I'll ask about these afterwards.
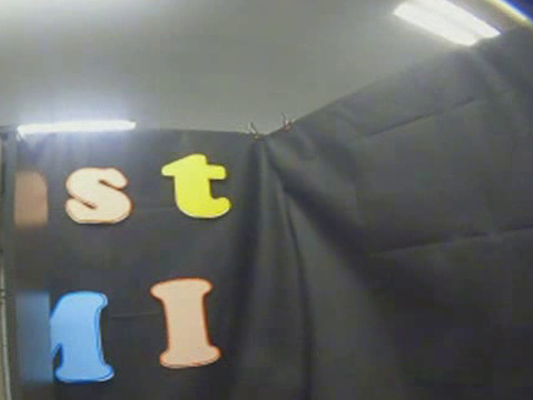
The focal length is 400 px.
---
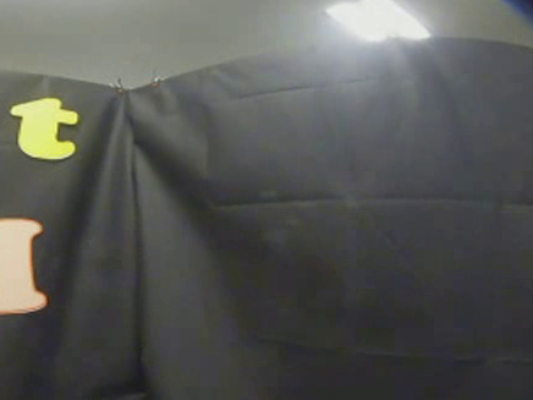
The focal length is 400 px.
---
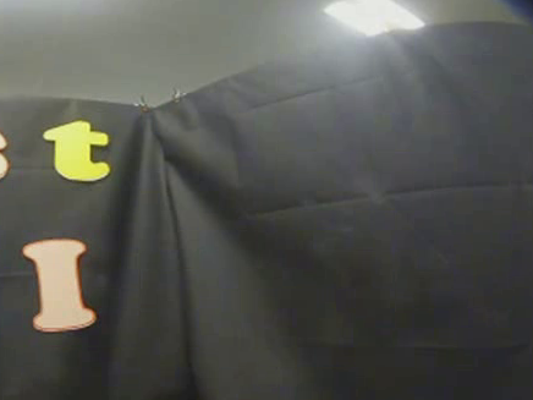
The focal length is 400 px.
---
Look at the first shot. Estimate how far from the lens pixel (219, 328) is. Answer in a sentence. Along the camera's viewing axis, pixel (219, 328) is 91.7 centimetres out.
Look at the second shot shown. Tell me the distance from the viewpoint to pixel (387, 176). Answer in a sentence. From the look of it, pixel (387, 176) is 78.6 centimetres from the camera.
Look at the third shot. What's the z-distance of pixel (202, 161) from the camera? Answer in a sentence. Pixel (202, 161) is at a depth of 103.1 centimetres.
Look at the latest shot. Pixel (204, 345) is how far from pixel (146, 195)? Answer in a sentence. As the crow flies, pixel (146, 195) to pixel (204, 345) is 46.5 centimetres.
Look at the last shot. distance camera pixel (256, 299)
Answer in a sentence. The z-distance from the camera to pixel (256, 299) is 88.2 centimetres.
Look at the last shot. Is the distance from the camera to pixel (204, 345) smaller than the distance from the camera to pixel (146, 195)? yes
